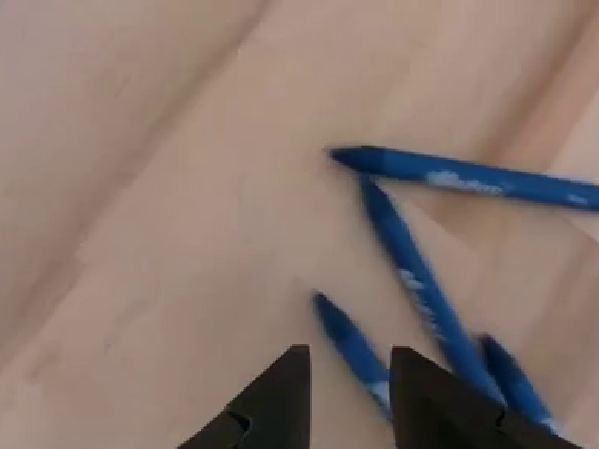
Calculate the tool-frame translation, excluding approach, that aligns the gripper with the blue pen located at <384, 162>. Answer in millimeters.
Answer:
right by 10mm / up by 38mm
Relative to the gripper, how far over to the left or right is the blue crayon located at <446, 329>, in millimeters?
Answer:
right by 27mm
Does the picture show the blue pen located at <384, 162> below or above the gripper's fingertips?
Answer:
above
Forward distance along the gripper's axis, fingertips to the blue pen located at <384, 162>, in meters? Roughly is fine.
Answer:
0.04m
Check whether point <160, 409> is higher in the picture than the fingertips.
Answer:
no
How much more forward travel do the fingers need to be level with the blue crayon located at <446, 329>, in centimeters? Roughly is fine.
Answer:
3cm
